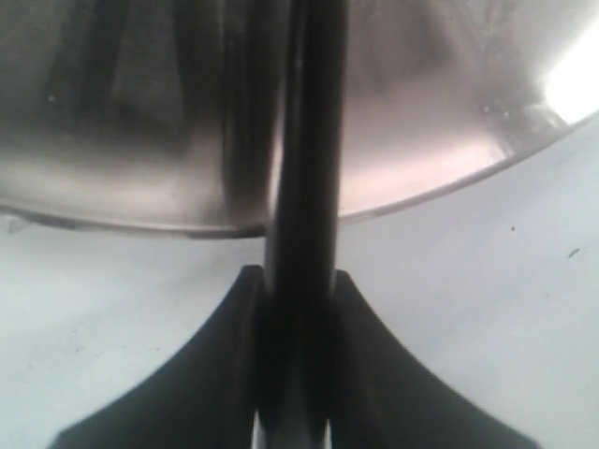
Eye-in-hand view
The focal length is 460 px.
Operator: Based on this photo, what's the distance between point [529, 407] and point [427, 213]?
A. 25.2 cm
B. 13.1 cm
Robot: B. 13.1 cm
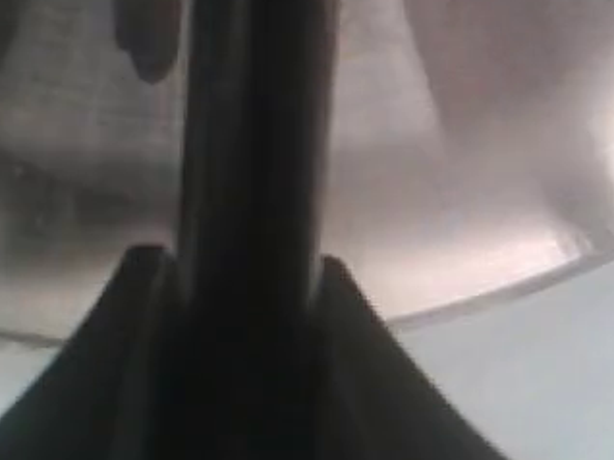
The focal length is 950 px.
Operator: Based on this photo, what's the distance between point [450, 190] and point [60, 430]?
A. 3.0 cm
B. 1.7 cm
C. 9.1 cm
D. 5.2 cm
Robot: C. 9.1 cm
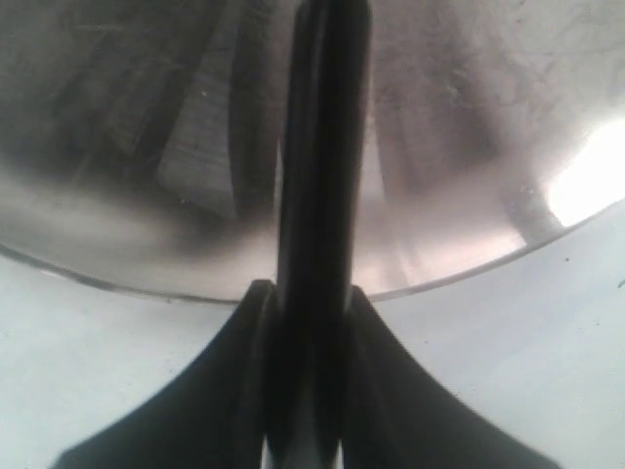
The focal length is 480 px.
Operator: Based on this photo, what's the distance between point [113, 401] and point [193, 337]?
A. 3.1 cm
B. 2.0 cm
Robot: A. 3.1 cm
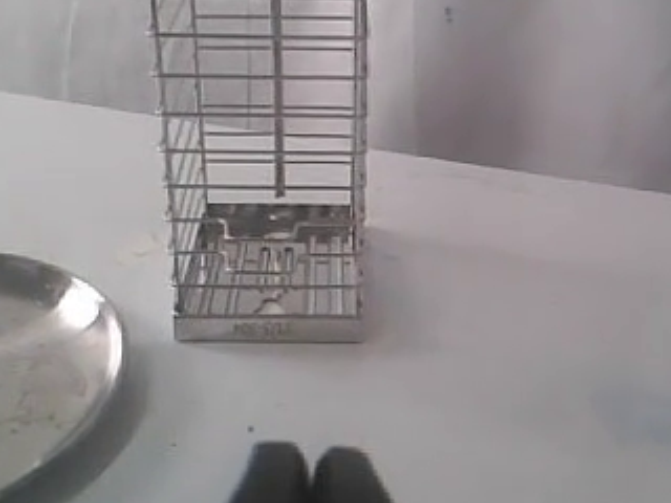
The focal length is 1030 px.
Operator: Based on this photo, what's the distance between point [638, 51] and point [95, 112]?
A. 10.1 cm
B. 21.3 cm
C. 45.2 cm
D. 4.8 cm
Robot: C. 45.2 cm
